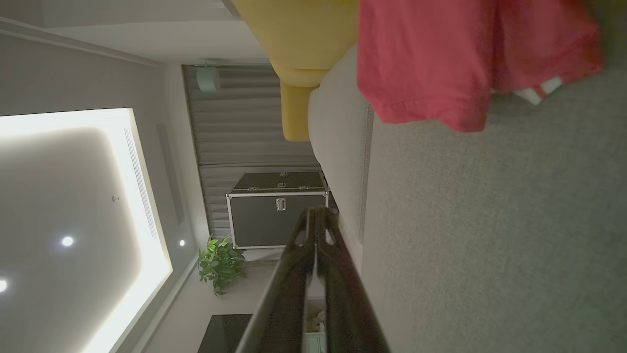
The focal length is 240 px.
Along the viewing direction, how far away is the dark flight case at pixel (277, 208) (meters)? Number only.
2.841
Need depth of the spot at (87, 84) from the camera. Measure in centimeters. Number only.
208.9
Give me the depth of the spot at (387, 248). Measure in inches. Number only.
11.6
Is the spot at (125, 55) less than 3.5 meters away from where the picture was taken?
Yep.
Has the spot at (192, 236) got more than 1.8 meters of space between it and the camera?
Yep.
